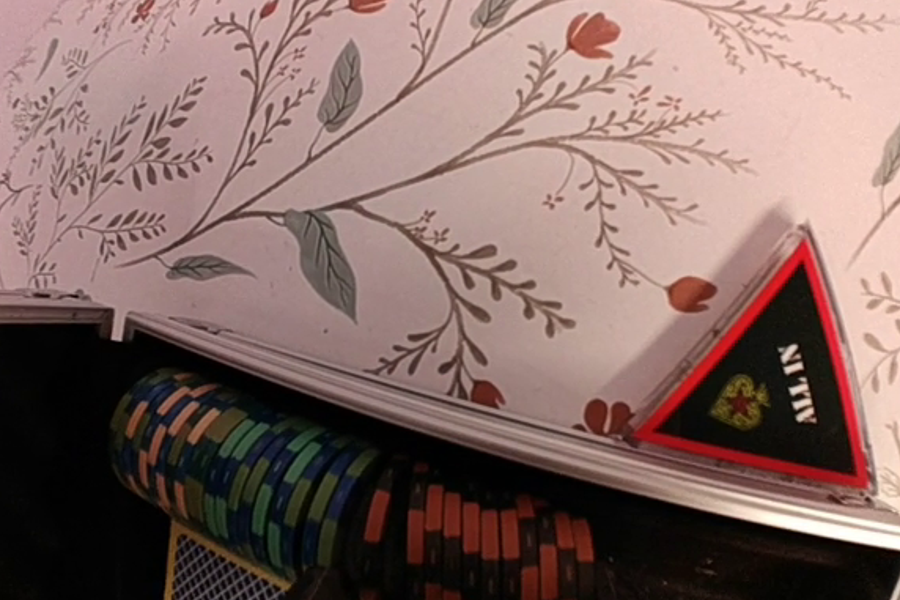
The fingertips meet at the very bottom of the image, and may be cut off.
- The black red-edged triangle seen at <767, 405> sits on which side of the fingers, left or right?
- From what I can see, right.
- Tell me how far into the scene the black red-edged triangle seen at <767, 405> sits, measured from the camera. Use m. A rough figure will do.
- Somewhere near 0.11 metres.
